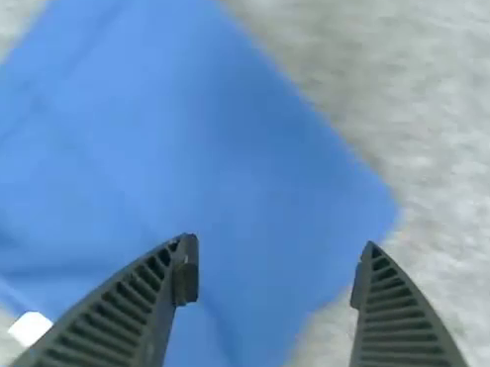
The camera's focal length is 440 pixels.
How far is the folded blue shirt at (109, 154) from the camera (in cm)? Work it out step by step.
Physical size: about 17.6 cm
Opposite edges: (1, 63), (304, 320)
Apparent size = sqrt((304 - 1)^2 + (320 - 63)^2) = 397 px
Distance from the camera = focal length * physical size / apparent size = 440 * 17.6 / 397 = 19.5 cm
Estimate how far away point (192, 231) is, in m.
0.20
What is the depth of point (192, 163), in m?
0.20
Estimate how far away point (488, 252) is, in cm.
20.8
